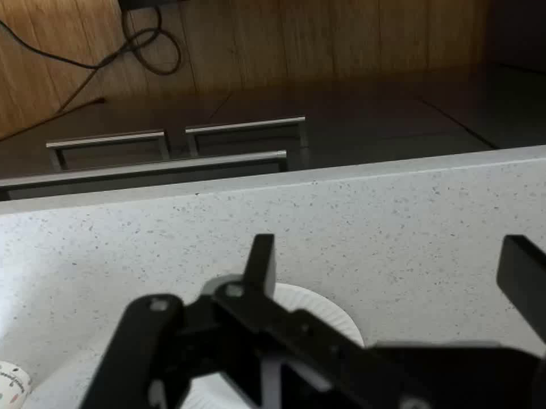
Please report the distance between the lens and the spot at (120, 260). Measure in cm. 42.4 centimeters
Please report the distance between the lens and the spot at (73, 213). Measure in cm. 40.6 centimeters
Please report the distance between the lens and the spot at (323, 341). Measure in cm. 8.8 centimeters
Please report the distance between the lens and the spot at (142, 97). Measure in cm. 125.4 centimeters
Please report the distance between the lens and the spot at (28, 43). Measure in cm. 122.1 centimeters
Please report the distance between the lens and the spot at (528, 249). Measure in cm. 13.7 centimeters
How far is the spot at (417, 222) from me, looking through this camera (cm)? 38.9 centimeters
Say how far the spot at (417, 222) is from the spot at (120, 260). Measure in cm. 29.2 centimeters
